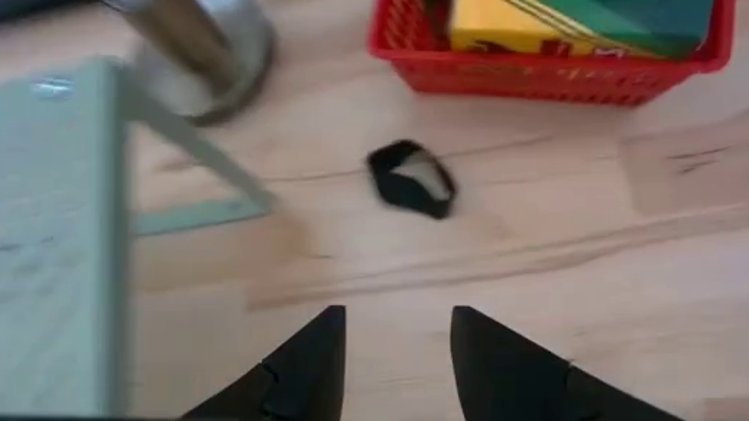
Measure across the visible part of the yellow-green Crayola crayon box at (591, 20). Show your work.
Physical span ≈ 9.8 cm
Opposite edges: (450, 20), (709, 20)
Span in pixels = 709 - 450 = 259 px
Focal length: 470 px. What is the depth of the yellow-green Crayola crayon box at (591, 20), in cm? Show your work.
Distance from the camera = focal length × physical span / span in pixels = 470 × 9.8 / 259 = 17.8 cm
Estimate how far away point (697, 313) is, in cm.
22.3
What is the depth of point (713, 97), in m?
0.241
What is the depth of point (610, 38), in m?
0.188
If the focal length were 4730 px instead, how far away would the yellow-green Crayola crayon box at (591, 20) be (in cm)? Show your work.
Distance from the camera = focal length × physical span / span in pixels = 4730 × 9.8 / 259 = 179.0 cm
